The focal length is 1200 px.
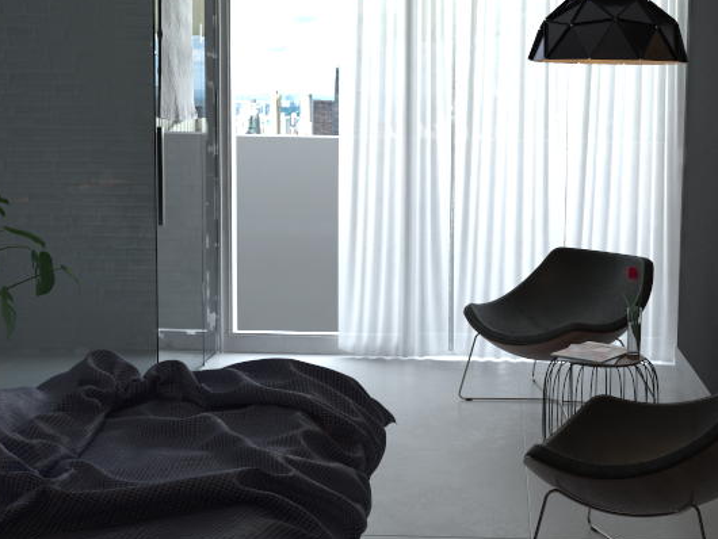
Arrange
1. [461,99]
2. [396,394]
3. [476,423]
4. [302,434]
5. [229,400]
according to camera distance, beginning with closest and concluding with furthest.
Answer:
1. [302,434]
2. [229,400]
3. [476,423]
4. [396,394]
5. [461,99]

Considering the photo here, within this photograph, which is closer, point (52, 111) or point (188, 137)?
point (52, 111)

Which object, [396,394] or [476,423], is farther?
[396,394]

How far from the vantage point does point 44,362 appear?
221 inches

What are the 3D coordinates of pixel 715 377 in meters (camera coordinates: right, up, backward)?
(1.59, -0.48, -5.23)

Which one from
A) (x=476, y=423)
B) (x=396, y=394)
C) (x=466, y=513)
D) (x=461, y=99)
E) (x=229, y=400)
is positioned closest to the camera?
(x=229, y=400)

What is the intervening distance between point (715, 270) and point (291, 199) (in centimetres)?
243

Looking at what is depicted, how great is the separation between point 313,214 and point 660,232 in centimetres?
189

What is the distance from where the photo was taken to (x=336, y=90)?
6524mm

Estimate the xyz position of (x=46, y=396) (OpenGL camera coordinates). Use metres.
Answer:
(-0.90, -0.36, -3.58)

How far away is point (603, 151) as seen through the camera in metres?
6.30

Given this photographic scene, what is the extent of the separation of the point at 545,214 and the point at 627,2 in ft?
7.17

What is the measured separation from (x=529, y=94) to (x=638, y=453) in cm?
301

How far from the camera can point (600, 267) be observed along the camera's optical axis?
5786 millimetres

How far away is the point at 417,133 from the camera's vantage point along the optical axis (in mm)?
6416

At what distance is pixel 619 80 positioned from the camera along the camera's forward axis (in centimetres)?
624

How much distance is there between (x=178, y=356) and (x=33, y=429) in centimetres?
264

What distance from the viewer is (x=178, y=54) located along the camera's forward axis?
570 centimetres

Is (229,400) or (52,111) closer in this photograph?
(229,400)

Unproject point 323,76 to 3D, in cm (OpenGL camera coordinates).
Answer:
(-19, 105, -652)

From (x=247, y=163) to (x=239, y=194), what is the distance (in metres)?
0.18

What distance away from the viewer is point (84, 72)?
5391 millimetres

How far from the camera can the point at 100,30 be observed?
5.35 metres
